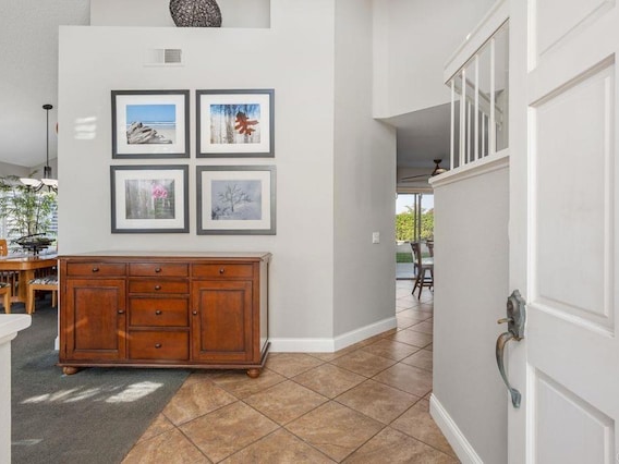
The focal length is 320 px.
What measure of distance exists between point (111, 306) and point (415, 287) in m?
4.65

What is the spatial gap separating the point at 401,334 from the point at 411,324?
0.47 m

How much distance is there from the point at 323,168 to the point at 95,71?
2.40m

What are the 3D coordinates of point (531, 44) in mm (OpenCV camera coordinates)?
(608, -514, 867)

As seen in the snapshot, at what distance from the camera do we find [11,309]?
481 centimetres

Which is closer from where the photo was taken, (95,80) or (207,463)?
(207,463)

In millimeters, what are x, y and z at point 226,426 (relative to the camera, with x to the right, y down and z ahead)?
(-504, 1187, 1998)

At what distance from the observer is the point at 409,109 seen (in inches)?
133

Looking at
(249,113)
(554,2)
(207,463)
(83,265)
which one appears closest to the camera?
(554,2)

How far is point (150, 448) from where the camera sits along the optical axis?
1.81 m

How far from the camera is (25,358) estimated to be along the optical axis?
305cm

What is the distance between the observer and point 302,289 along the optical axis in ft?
10.4

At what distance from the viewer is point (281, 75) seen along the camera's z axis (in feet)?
10.4

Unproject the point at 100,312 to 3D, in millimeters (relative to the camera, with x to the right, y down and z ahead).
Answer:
(-1673, 645, 2672)

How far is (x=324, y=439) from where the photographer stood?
1.86m

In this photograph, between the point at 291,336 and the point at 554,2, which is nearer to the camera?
the point at 554,2

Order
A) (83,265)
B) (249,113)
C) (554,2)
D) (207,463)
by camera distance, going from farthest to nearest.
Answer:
1. (249,113)
2. (83,265)
3. (207,463)
4. (554,2)

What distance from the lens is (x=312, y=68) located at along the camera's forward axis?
3.15 m

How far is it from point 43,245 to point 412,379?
5.64 meters

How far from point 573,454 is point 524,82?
0.95 meters

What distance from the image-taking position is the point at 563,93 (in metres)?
0.75

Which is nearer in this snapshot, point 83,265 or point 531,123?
point 531,123

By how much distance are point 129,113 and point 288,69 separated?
160 cm
